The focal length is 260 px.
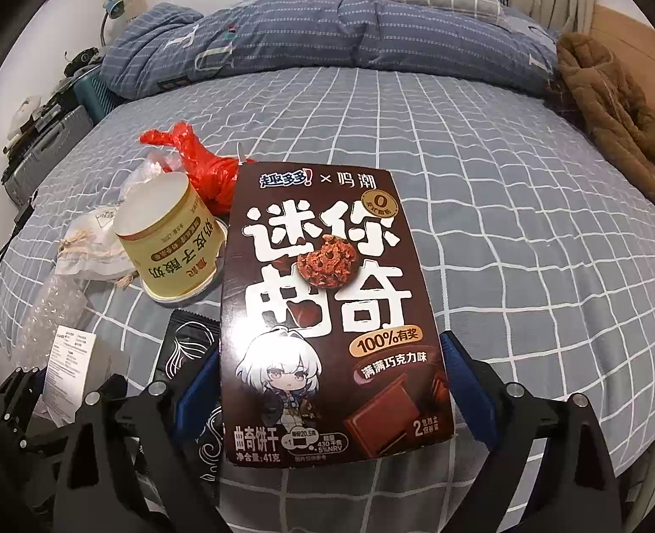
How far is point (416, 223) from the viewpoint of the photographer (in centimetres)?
20.7

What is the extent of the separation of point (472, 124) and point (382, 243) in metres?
0.361

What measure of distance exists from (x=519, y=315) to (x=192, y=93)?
2.798ft

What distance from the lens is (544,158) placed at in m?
0.266

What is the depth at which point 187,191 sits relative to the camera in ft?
0.486

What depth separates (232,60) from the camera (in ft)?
1.805

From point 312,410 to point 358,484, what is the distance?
0.070 m

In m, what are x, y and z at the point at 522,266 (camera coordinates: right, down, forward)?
(0.163, 0.000, 0.176)

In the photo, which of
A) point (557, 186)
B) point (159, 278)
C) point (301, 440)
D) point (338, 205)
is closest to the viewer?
point (301, 440)

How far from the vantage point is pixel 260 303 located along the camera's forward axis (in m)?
0.103

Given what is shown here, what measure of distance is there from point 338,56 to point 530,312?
2.319ft

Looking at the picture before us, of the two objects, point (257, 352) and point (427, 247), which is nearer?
point (257, 352)

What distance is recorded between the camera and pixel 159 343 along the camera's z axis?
15.3 centimetres

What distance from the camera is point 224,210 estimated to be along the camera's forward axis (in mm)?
200

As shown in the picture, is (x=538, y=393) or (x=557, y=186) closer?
(x=538, y=393)

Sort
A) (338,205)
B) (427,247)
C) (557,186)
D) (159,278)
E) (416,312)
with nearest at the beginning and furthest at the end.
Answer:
(416,312) → (338,205) → (159,278) → (427,247) → (557,186)

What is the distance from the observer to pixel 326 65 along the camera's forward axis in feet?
1.834

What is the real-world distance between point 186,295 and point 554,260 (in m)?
0.313

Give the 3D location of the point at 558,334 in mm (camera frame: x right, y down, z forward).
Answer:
(176, 54, 139)

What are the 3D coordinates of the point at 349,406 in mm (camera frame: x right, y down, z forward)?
(8, 52, 88)

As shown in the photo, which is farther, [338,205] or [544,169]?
[544,169]

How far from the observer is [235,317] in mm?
100

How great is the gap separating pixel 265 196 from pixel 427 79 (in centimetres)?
62.6
